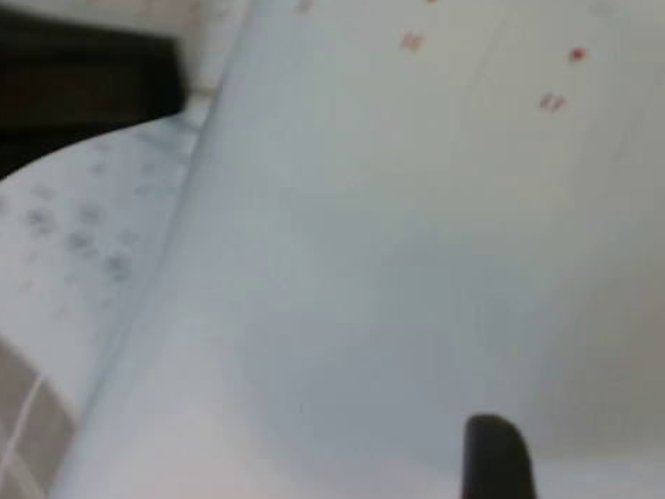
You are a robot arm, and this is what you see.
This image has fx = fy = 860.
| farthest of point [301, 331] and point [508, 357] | Point [301, 331] |
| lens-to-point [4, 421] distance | 0.33 m |
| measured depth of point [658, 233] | 0.14 m |
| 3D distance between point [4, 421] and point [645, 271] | 0.27 m |
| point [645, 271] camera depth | 0.14 m |
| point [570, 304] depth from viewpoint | 0.15 m |
